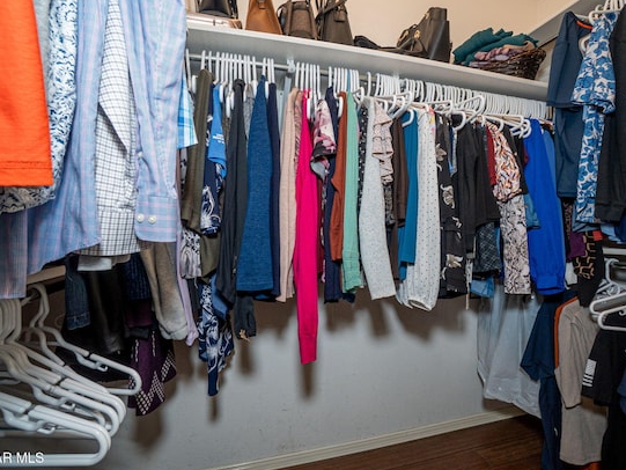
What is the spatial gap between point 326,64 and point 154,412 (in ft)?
5.34

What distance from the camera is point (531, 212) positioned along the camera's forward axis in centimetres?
124

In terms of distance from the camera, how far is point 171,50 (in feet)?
1.99

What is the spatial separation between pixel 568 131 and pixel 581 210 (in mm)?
333

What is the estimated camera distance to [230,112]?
3.41ft

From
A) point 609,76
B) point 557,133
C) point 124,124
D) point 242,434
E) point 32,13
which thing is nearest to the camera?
point 32,13

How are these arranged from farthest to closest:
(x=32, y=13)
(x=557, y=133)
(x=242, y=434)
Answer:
(x=242, y=434) > (x=557, y=133) > (x=32, y=13)

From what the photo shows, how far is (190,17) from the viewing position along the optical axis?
3.53 ft

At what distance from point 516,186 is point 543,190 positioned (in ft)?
0.60

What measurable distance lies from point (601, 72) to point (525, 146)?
0.33 metres

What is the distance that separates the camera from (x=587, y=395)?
3.82ft

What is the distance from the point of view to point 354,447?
1.66 metres

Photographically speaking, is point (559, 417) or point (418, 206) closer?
point (418, 206)

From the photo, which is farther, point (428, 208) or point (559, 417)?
point (559, 417)

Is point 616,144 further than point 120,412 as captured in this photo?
Yes

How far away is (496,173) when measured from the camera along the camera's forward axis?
121cm

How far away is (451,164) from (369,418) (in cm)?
135

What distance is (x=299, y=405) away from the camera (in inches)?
63.2

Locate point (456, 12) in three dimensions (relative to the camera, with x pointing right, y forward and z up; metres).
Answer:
(0.80, 1.73, 1.23)

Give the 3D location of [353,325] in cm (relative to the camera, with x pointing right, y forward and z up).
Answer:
(21, 166, -47)

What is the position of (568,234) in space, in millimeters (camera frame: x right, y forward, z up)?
(1078, 1291, 3)

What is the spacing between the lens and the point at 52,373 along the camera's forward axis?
706mm

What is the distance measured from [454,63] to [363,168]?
1015 mm
